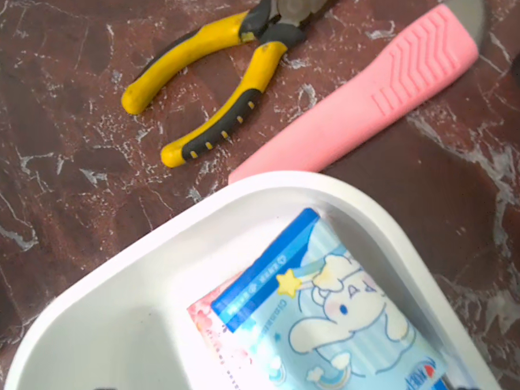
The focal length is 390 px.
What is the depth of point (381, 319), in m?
0.137
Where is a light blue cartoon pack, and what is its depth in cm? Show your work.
Location: (306, 309)
Opposite edges: (275, 384), (383, 292)
Apparent size = sqrt((383 - 275)**2 + (384 - 292)**2) = 142 px
True size ~ 4.9 cm
Distance from the camera = focal length * true size / apparent size = 390 * 4.9 / 142 = 13.5 cm
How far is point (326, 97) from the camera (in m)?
0.200
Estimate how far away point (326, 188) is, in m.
0.140
